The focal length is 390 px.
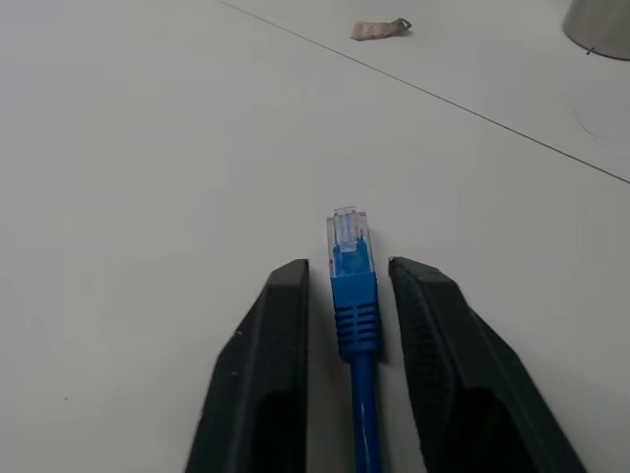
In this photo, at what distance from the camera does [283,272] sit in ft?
0.296

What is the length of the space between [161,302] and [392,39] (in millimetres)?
159

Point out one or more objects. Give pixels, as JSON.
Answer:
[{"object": "blue Ethernet cable", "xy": [352, 272]}]

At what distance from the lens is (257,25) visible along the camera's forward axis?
0.192m

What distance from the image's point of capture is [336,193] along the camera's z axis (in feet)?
0.402

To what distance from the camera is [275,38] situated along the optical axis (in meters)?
0.185

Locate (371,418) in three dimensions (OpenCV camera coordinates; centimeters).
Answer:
(1.3, 3.8, 8.1)

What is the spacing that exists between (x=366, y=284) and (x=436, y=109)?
0.092m

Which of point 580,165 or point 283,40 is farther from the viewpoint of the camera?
point 283,40

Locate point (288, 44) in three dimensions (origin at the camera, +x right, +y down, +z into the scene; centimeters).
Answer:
(-1.0, -9.0, 18.2)

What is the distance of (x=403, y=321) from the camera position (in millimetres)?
87

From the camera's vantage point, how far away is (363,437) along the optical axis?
79mm

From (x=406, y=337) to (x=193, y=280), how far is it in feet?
0.185

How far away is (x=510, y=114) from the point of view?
0.492ft

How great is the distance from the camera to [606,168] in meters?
0.133

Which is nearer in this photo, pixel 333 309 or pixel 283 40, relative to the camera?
pixel 333 309

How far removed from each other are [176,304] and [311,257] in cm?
3.8

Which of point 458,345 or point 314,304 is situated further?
point 314,304
